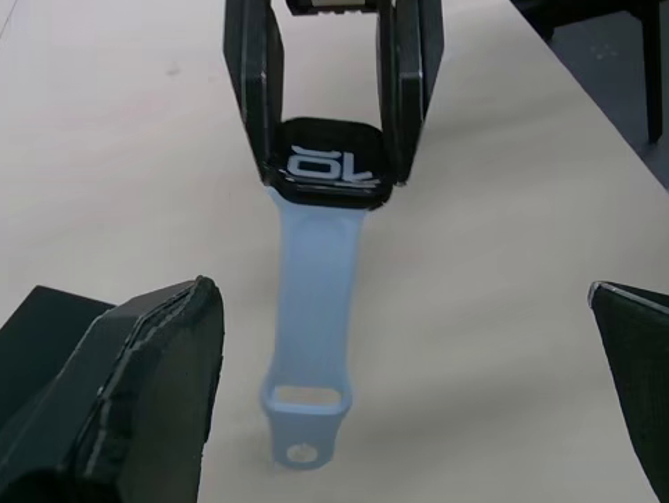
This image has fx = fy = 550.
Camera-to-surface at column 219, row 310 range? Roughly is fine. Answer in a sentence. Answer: Its depth is about 10 cm.
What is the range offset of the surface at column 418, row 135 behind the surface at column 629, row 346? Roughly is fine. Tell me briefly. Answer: by 6 cm
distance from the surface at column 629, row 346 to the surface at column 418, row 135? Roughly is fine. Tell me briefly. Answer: Estimated: 8 cm.
